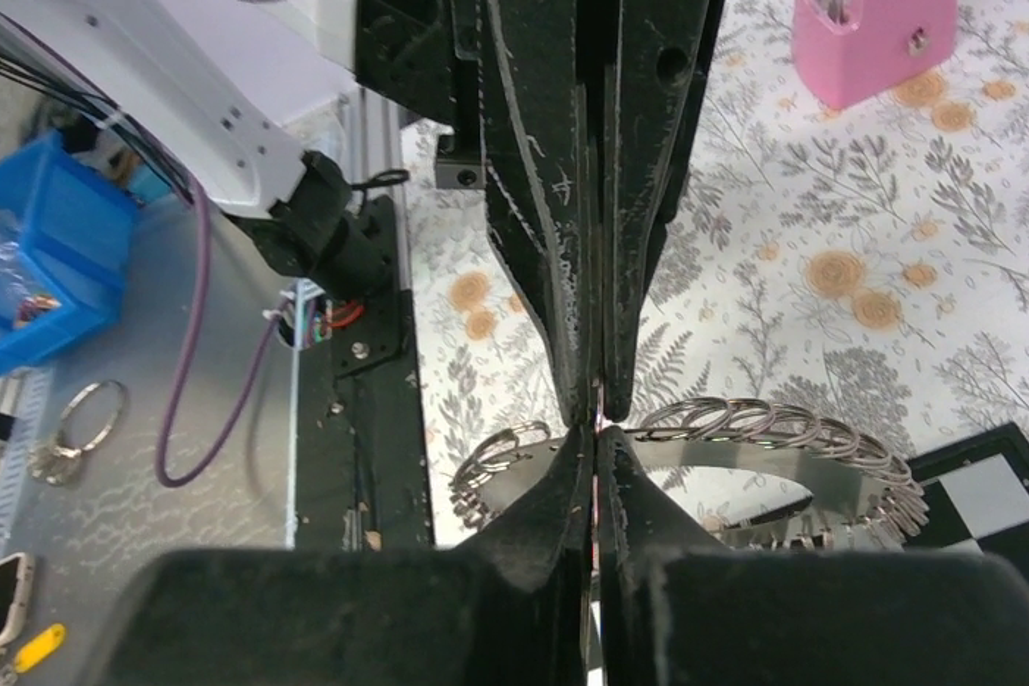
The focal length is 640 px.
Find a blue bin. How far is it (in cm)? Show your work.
Position in the image: (74, 213)
Opposite edges: (55, 132), (55, 354)
Size in pixels = 354 − 132 = 222 px
Actual size ≈ 25.6 cm
Depth = focal length × actual size / size in pixels = 640 × 25.6 / 222 = 73.8 cm
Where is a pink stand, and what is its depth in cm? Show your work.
Position in the image: (865, 52)
Opposite edges: (793, 54), (950, 54)
Size in pixels = 950 − 793 = 157 px
Actual size ≈ 12.0 cm
Depth = focal length × actual size / size in pixels = 640 × 12.0 / 157 = 48.9 cm
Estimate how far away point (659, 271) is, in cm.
50.6
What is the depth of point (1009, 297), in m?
0.405
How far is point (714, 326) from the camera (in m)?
0.466
